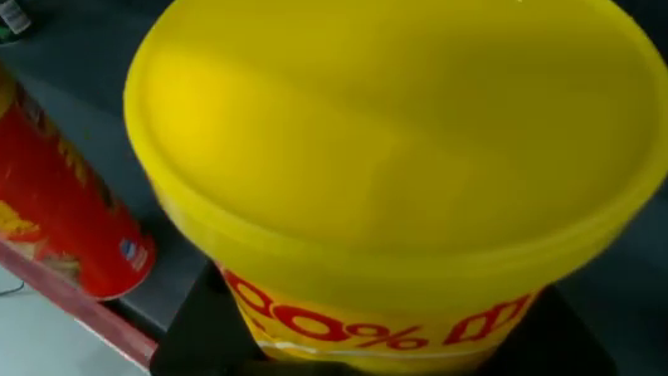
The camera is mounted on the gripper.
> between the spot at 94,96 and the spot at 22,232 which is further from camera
Farther: the spot at 94,96
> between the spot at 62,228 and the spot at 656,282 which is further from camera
Farther: the spot at 656,282
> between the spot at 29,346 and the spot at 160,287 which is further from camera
Farther: the spot at 29,346
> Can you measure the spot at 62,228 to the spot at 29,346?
About 124.4 centimetres apart.
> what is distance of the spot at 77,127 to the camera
Around 40.4 centimetres.
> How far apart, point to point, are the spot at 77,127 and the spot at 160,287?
Straight line: 21.0 centimetres.
